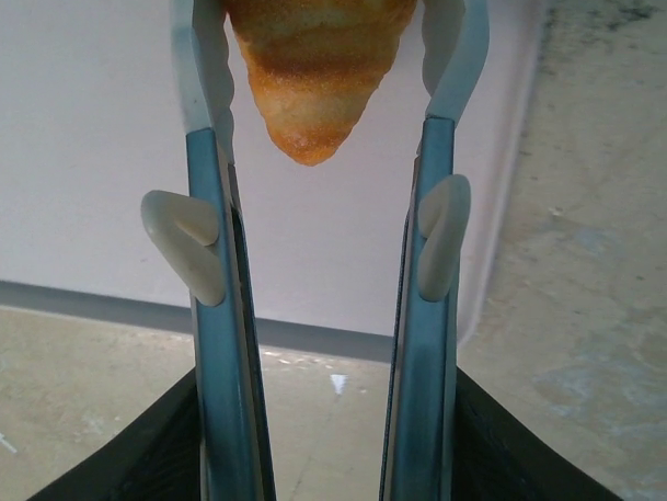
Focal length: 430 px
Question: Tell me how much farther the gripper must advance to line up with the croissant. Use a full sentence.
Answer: Projected onto the approach axis, the distance from the fingertips to the croissant comes to 6.0 cm.

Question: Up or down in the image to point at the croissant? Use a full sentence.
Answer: To point straight at the croissant, the robot's hand shifts in its camera picture up.

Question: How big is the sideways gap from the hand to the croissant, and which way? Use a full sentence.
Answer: In the left-right direction, the croissant is displaced from the claw by 0.2 cm left.

